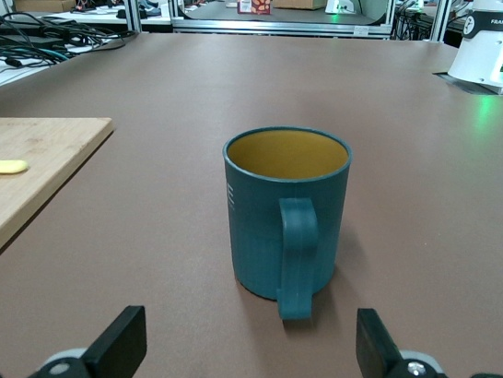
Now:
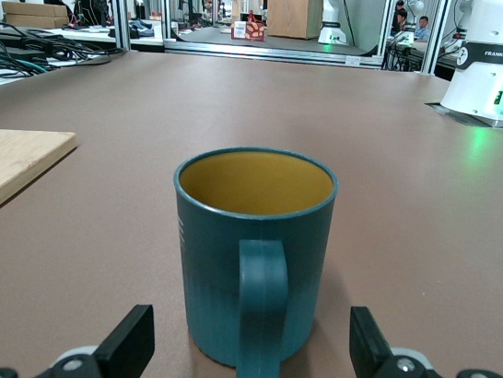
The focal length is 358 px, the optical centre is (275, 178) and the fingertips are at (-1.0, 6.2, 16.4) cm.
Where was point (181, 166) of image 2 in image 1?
[227, 143]
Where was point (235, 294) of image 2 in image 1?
[276, 241]
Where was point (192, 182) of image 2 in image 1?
[236, 155]
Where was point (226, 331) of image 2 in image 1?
[268, 271]
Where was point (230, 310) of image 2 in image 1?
[271, 254]
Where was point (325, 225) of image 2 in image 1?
[343, 186]
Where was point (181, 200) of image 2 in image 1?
[231, 170]
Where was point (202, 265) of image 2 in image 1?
[249, 220]
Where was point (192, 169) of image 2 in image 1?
[235, 145]
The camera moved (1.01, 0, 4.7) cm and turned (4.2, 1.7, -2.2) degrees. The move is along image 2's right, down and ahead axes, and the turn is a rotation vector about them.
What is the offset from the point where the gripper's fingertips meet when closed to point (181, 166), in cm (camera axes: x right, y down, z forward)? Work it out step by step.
Match in image 1: (227, 143)
Lens distortion: small
Corrected for the turn = (227, 143) rotated by (-4.2, -1.7, 2.2) degrees = (217, 167)
Disparity in x = 217 - 181 = 36 px
Pixels from centre = 217 - 275 = -58 px
Depth = (focal length * move right - pixels from centre * move ahead) / disparity = (358 * 1.01 - (-58) * 4.7) / 36 = (361.58 - (-272.6)) / 36 = 634.18 / 36 = 17.6 cm
Right of the camera = (x - centre x) * depth / focal length = (181 - 275) * 17.6 / 358 = -4.6 cm
Down from the camera = (y - centre y) * depth / focal length = (166 - 178) * 17.6 / 358 = -0.6 cm
Offset = (right, down, depth) - fingertips = (-4.6, -0.6, 17.6) - (-1.0, 6.2, 16.4) = (-3.6, -6.8, 1.2) cm
Is that point where the fingertips would close? no
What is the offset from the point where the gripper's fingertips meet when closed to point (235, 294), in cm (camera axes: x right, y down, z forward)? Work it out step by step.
Match in image 1: (276, 241)
Lens distortion: small
Corrected for the turn = (276, 241) rotated by (-4.2, -1.7, 2.2) degrees = (262, 268)
Disparity in x = 262 - 235 = 27 px
Pixels from centre = 262 - 275 = -13 px
Depth = (focal length * move right - pixels from centre * move ahead) / disparity = (358 * 1.01 - (-13) * 4.7) / 27 = (361.58 - (-61.1)) / 27 = 422.68 / 27 = 15.7 cm
Right of the camera = (x - centre x) * depth / focal length = (235 - 275) * 15.7 / 358 = -1.8 cm
Down from the camera = (y - centre y) * depth / focal length = (294 - 178) * 15.7 / 358 = 5.1 cm
Offset = (right, down, depth) - fingertips = (-1.8, 5.1, 15.7) - (-1.0, 6.2, 16.4) = (-0.8, -1.1, -0.7) cm
Is that point where the fingertips would close? maybe
